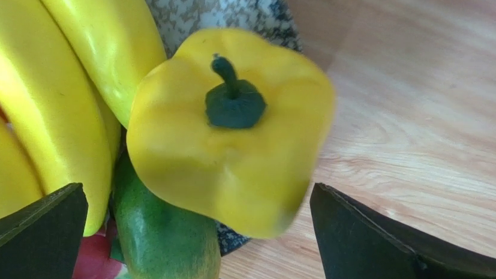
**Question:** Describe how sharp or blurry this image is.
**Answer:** The image is somewhat soft and blurry, though the main shapes and colours are still easy to make out.

**Question:** How far is it from the fingertips to the yellow bell pepper near 231,134? Report lengths in metres. No need to be exact. Reply in plain English.
**Answer:** Around 0.04 m, I'd say.

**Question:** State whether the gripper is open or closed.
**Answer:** The gripper is open, with its two dark fingers spread apart at the bottom left and bottom right.

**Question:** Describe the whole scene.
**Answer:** A yellow bell pepper with a dark green stem sits in the middle of the view, between two dark gripper fingers. Yellow banana-like items are on the left, with a green item and a bit of something red near the bottom. They are grouped around a speckled grey surface, with a light wood-grain surface on the right.

